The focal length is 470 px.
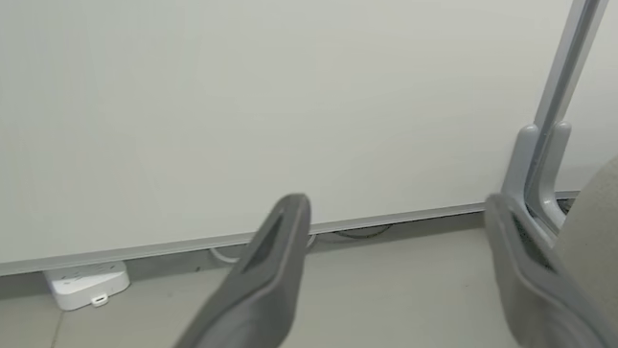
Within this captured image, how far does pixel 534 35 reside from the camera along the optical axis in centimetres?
66.3

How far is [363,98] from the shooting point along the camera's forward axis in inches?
26.03

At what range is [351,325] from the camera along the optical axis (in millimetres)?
689

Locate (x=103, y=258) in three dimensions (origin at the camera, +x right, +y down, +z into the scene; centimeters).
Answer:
(-27.6, 11.6, 71.1)

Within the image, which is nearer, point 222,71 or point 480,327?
point 222,71

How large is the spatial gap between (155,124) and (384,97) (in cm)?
29.8

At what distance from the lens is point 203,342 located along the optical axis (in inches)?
2.96

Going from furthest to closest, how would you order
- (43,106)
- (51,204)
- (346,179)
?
(346,179), (51,204), (43,106)

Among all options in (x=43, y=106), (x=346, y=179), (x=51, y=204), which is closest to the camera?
(x=43, y=106)

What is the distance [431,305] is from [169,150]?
443 mm

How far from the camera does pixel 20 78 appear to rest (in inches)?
22.11

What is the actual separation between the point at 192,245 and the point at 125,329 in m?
0.14

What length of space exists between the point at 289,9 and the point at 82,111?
0.26 meters

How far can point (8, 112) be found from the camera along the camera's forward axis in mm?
580

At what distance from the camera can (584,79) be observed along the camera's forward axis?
0.73 m

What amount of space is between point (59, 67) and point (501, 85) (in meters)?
0.58

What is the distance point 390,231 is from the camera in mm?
880

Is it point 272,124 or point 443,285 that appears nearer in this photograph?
point 272,124

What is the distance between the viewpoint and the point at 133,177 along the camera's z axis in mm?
655

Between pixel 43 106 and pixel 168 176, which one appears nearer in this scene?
pixel 43 106

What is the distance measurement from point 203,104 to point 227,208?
0.541 feet

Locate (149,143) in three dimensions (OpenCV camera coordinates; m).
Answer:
(-0.193, -0.038, 0.634)

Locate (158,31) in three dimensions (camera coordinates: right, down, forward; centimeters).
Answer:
(-16.3, -15.9, 56.3)
